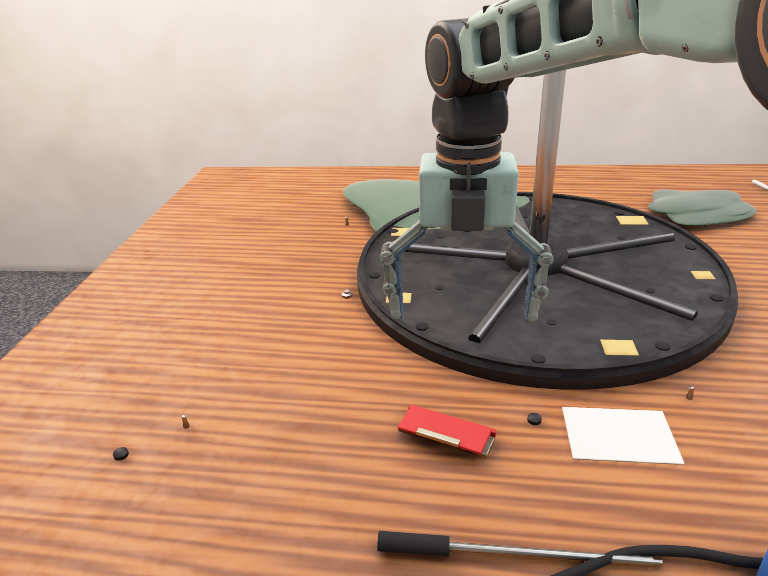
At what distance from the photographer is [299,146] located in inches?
97.27

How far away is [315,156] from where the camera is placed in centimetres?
248.6

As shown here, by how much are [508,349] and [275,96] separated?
69.81 inches

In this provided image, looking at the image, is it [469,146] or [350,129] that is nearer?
[469,146]

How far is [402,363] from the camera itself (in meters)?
0.980

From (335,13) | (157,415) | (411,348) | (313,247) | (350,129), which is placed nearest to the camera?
(157,415)

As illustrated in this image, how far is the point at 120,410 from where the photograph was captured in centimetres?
90.9

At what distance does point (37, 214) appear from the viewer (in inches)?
108.59

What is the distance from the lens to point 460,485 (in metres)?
0.760

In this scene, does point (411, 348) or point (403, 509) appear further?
point (411, 348)

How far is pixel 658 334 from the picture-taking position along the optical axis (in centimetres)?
97.3

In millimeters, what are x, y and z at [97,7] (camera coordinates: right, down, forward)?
(-1084, -1061, 2270)

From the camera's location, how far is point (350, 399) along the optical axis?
2.983 ft

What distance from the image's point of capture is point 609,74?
87.16 inches

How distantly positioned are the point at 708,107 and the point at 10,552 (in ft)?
8.065

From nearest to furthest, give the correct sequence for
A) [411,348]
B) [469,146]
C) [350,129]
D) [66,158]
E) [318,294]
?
[469,146]
[411,348]
[318,294]
[350,129]
[66,158]

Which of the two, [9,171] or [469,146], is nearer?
[469,146]

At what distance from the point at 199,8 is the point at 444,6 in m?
0.909

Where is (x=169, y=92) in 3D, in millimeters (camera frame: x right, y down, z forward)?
(-861, -785, 2409)

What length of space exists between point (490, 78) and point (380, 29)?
75.03 inches

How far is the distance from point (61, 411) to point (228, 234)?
625mm

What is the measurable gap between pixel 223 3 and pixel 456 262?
5.252 feet

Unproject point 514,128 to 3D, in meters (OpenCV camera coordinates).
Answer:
(0.511, -0.624, 2.348)
